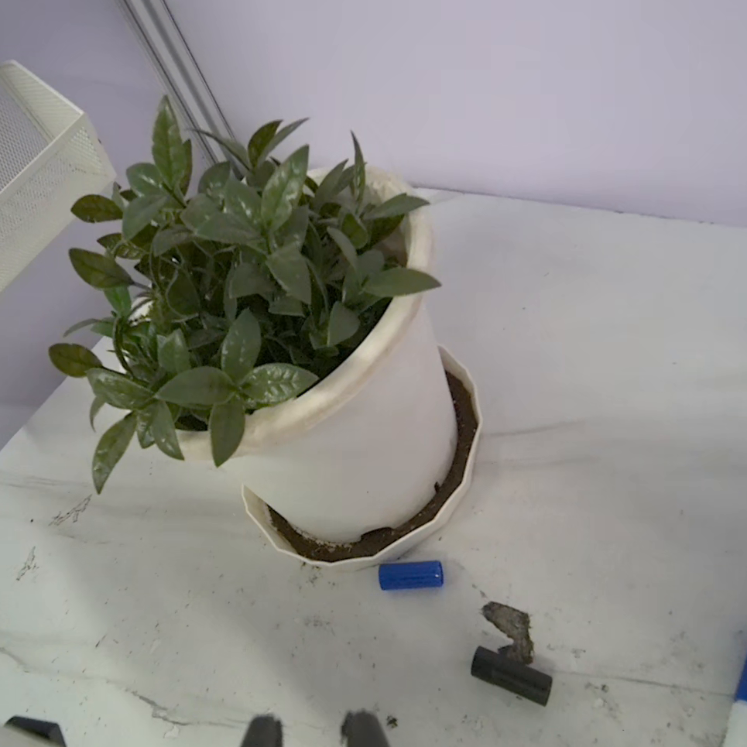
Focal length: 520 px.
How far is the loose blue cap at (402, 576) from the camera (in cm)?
28.4
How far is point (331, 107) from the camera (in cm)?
48.8
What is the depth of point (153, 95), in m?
0.59
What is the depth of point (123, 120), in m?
0.58
